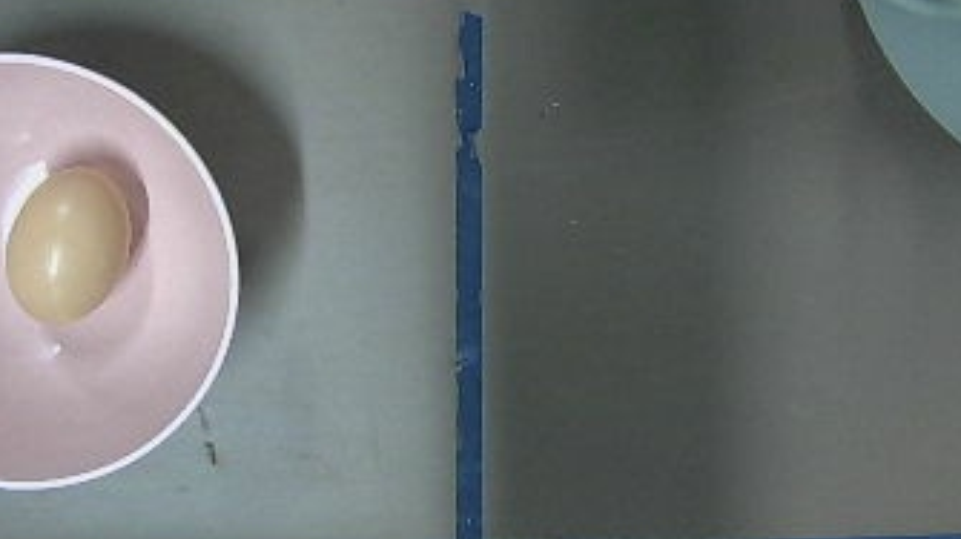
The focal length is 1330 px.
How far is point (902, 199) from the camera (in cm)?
50.5
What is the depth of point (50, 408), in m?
0.492
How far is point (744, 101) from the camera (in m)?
0.499
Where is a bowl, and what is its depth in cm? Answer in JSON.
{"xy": [7, 399], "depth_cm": 49.4}
